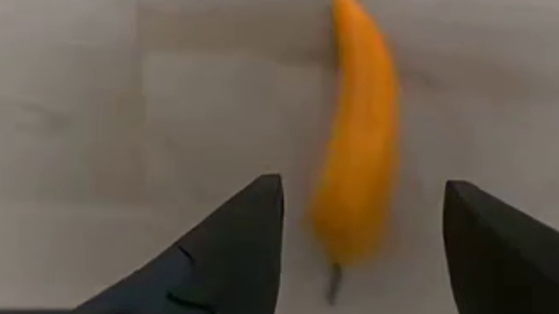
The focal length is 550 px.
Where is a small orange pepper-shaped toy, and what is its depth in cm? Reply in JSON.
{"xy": [357, 151], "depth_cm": 11.0}
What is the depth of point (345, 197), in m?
0.111
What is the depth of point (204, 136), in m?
0.118
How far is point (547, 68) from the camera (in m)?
0.120
